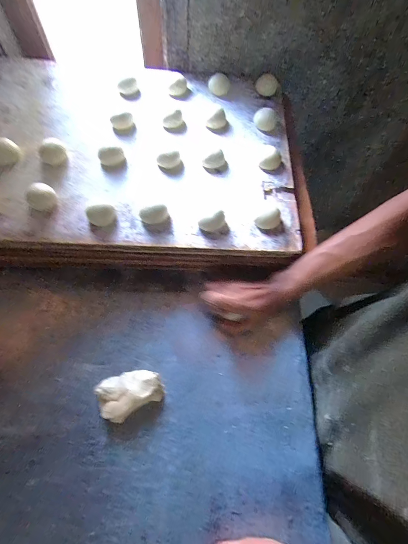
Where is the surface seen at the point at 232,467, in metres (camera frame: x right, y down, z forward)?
(0.039, 0.273, 0.382)

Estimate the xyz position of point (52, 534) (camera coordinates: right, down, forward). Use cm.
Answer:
(-19.0, 32.8, 34.2)

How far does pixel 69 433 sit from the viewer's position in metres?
0.387

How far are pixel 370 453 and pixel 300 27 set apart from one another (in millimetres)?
720

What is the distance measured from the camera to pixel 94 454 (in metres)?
0.379

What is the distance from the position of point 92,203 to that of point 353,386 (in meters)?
0.474

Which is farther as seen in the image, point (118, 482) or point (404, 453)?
point (118, 482)

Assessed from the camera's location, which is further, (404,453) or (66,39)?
(66,39)

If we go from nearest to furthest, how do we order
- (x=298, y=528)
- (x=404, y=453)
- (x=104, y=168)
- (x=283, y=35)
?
(x=404, y=453), (x=298, y=528), (x=104, y=168), (x=283, y=35)

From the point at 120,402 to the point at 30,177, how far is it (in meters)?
0.400

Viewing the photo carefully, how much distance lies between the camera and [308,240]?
504mm

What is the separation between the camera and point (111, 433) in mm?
389

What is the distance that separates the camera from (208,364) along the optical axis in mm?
437

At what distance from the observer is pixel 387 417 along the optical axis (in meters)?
0.294

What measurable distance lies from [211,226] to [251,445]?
0.329m

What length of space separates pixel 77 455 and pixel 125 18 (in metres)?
0.864

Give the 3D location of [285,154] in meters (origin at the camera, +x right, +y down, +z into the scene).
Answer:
(0.154, -0.220, 0.514)

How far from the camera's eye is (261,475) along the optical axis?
37.9 centimetres

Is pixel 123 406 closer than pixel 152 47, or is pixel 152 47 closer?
pixel 123 406

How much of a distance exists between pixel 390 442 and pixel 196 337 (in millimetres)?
274

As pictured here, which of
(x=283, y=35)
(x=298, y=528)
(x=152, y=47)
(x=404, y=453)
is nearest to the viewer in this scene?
(x=404, y=453)

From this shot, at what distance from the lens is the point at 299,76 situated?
2.046 feet

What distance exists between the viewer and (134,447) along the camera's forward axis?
384 mm
